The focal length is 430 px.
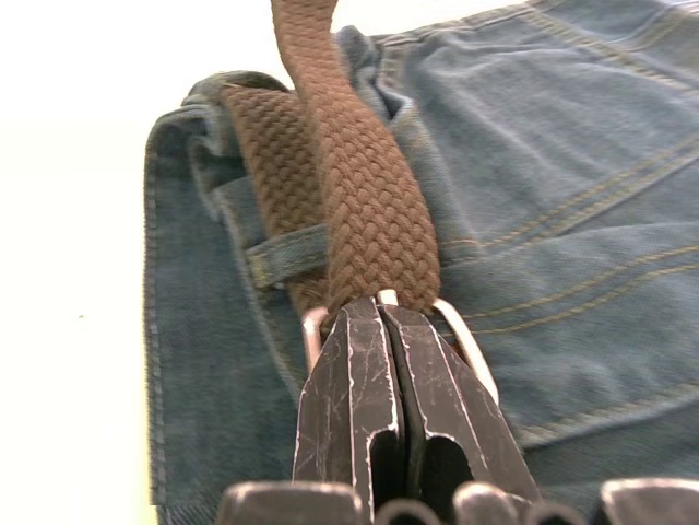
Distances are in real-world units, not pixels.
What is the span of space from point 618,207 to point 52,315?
0.661ft

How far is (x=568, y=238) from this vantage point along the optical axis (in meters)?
0.138

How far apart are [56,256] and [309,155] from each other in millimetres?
109

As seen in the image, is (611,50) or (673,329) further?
(611,50)

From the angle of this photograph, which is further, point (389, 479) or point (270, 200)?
point (270, 200)

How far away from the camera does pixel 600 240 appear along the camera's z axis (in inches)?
5.42

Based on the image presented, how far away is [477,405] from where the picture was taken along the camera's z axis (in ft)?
0.211

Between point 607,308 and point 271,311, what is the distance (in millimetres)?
98

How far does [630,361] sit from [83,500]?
0.488 ft

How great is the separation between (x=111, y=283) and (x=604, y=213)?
17.8 cm

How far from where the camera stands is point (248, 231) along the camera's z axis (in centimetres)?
13.5

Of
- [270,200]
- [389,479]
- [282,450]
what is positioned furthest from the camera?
[270,200]

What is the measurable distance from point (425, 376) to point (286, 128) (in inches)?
3.81

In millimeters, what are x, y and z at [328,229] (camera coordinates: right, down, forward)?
(-6, -8, 113)

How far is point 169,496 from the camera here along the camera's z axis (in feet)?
0.340

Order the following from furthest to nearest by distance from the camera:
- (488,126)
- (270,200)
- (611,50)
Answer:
(611,50) → (488,126) → (270,200)

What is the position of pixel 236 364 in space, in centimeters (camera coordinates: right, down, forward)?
(-3.2, 2.9, 12.1)

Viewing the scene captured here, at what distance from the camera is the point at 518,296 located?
0.126 metres

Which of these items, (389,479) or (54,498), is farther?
(54,498)

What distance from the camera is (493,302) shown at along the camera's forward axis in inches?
4.91

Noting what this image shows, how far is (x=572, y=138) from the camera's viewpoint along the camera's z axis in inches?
6.95

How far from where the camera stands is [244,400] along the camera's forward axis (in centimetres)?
11.5

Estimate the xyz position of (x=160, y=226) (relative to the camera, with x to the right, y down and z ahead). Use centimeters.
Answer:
(-6.6, -1.2, 14.8)
